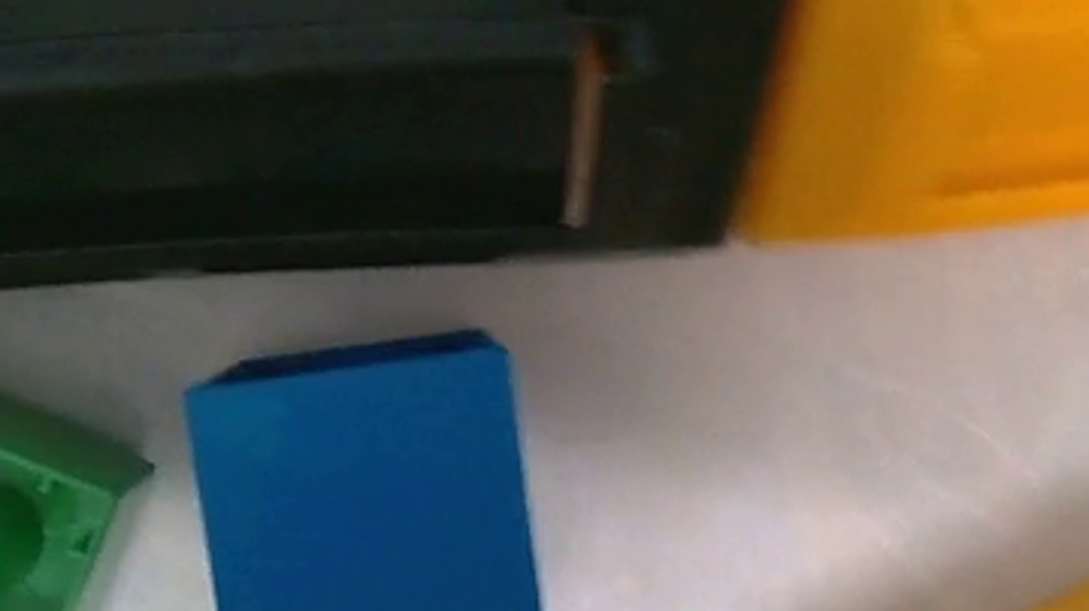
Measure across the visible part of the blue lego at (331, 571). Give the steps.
Real size ≈ 3.1 cm
Endpoints: (216, 586), (531, 545)
Size in the image = √((531 − 216)² + (586 − 545)²) = 318 px
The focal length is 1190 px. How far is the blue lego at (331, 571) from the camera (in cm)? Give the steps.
Distance = focal length × real size ÷ size in the image = 1190 × 3.1 ÷ 318 = 11.6 cm
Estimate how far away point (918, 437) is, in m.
0.15
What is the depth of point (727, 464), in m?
0.15
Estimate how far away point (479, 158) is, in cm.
10.6
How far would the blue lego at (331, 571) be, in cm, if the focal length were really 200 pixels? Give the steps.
Distance = focal length × real size ÷ size in the image = 200 × 3.1 ÷ 318 = 1.9 cm
